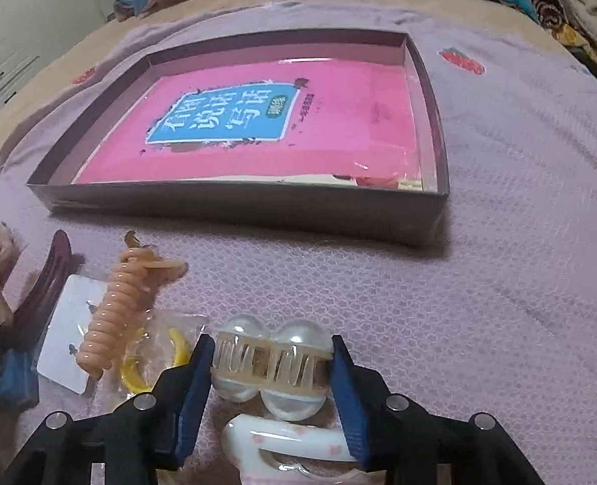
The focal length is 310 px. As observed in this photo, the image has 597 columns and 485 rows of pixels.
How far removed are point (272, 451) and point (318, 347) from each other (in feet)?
0.131

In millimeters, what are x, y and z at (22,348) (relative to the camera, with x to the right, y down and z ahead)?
(-176, 65, 128)

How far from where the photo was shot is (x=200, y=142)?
0.723ft

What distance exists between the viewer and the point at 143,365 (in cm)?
12.1

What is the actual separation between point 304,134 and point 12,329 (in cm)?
24.4

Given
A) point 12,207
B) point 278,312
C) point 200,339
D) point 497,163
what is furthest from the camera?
point 12,207

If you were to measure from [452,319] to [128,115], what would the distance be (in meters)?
0.344

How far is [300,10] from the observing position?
0.405 m

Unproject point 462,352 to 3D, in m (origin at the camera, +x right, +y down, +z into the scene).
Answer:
(0.073, 0.046, 0.114)

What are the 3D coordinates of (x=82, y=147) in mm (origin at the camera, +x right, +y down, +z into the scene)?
(-209, -100, 239)

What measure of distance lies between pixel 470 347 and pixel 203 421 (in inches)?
4.75

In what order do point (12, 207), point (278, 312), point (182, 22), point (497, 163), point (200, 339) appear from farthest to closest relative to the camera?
point (182, 22)
point (12, 207)
point (497, 163)
point (278, 312)
point (200, 339)

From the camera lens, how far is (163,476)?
9.5 cm

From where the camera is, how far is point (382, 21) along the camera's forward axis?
14.04 inches

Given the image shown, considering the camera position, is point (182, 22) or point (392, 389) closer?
point (392, 389)

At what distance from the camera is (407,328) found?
12.5 centimetres

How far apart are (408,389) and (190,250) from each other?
12.9 cm

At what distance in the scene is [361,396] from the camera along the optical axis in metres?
0.078

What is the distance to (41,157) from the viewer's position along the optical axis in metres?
0.265

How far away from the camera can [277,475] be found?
0.270 feet

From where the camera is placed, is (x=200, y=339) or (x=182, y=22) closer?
(x=200, y=339)

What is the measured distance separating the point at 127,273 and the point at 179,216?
5.1 cm

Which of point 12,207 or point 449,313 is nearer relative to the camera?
point 449,313
